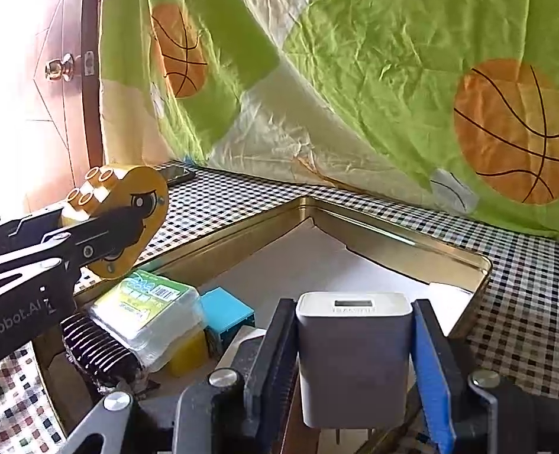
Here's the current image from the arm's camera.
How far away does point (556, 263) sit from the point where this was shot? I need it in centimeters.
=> 31.1 centimeters
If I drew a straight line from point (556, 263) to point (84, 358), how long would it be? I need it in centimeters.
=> 43.4 centimeters
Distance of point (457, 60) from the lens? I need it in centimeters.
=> 32.6 centimeters
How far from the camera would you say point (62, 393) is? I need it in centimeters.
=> 18.7 centimeters
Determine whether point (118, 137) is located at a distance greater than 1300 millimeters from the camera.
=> no
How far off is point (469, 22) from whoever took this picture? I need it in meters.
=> 0.301 meters
